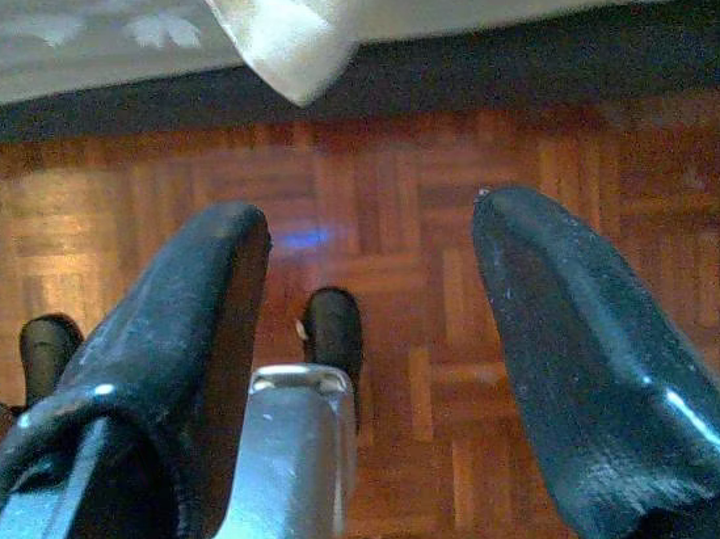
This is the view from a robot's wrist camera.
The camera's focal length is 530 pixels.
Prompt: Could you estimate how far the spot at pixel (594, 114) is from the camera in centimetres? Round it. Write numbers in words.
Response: Sixty-four centimetres

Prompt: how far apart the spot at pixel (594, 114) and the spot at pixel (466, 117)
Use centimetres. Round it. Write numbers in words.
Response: Sixteen centimetres

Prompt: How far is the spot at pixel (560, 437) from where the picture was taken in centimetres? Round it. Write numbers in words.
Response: Seven centimetres

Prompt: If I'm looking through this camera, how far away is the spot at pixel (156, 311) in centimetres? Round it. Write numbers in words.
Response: Six centimetres

